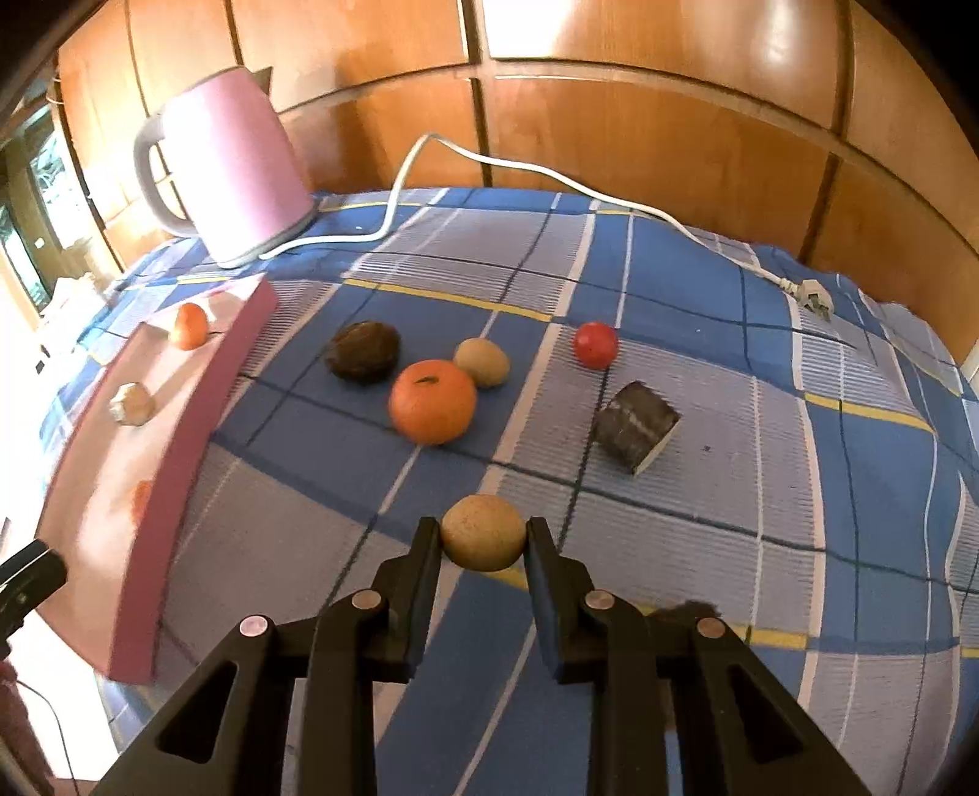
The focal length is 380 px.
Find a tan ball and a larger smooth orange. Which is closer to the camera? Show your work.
Tan ball: pixel (484, 534), depth ≈ 10.6 cm
Larger smooth orange: pixel (433, 396), depth ≈ 15.4 cm
Comparison: 10.6 < 15.4
Answer: tan ball
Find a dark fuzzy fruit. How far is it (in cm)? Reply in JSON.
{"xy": [361, 352], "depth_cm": 19.0}
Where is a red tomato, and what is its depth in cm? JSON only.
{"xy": [596, 341], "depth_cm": 18.6}
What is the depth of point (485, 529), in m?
0.107
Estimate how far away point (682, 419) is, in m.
0.174
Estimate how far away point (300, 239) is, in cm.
31.1
